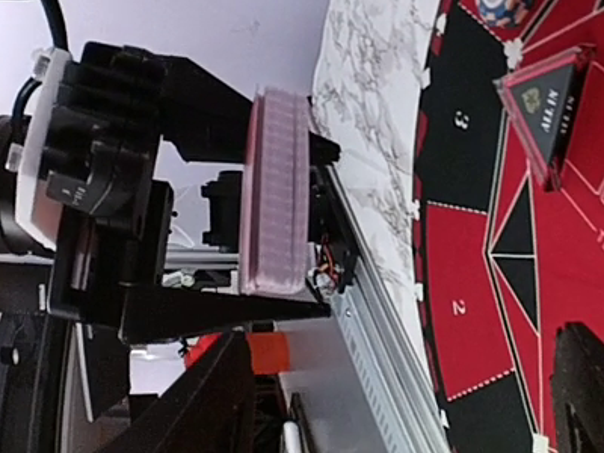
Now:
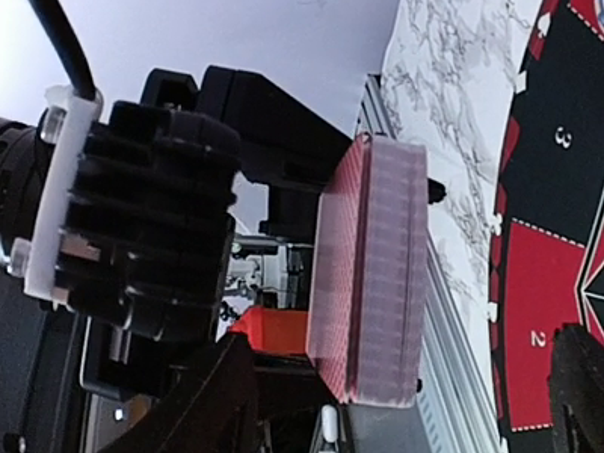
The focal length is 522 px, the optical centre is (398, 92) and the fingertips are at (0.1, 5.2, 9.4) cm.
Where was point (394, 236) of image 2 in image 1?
[283, 154]
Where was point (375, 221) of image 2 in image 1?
[268, 143]
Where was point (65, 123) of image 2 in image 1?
[49, 66]
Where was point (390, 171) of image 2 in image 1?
[278, 108]
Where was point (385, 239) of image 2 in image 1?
[276, 156]
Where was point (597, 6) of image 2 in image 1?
out of view
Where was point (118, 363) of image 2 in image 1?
[78, 290]
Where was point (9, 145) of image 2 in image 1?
out of view
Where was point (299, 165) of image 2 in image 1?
[219, 129]
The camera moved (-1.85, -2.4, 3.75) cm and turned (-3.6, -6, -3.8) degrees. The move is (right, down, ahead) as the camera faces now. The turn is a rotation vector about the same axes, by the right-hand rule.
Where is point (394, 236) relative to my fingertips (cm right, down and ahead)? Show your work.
In image 1: (283, 154)
Lens distortion: small
Corrected for the turn = (283, 154) rotated by (3.6, 6, 3.8) degrees = (337, 114)
Shift in y = 114 - 236 = -122 px
Pixels from centre = 114 - 92 = 22 px
Depth = (focal length * move down - pixels from centre * move ahead) / shift = (522 * (-2.4) - 22 * 3.75) / (-122) = (-1252.8 - 82.5) / (-122) = -1335.3 / (-122) = 10.9 cm
Right of the camera = (x - centre x) * depth / focal length = (394 - 398) * 10.9 / 522 = -0.1 cm
Down from the camera = (y - centre y) * depth / focal length = (236 - 92) * 10.9 / 522 = 3.0 cm
From the fingertips = (right, down, depth) - fingertips = (-0.1, 3.0, 10.9) - (0.1, 5.2, 9.4) = (-0.2, -2.2, 1.5) cm
Would the fingertips close on that exact spot? no
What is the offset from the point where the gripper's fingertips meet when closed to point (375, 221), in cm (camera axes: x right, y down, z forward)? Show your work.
In image 1: (268, 143)
Lens distortion: small
Corrected for the turn = (268, 143) rotated by (3.6, 6, 3.8) degrees = (323, 103)
Shift in y = 103 - 221 = -118 px
Pixels from centre = 103 - 92 = 11 px
Depth = (focal length * move down - pixels from centre * move ahead) / shift = (522 * (-2.4) - 11 * 3.75) / (-118) = (-1252.8 - 41.25) / (-118) = -1294.05 / (-118) = 11.0 cm
Right of the camera = (x - centre x) * depth / focal length = (375 - 398) * 11.0 / 522 = -0.5 cm
Down from the camera = (y - centre y) * depth / focal length = (221 - 92) * 11.0 / 522 = 2.7 cm
From the fingertips = (right, down, depth) - fingertips = (-0.5, 2.7, 11.0) - (0.1, 5.2, 9.4) = (-0.6, -2.5, 1.6) cm
Would the fingertips close on that exact spot? no
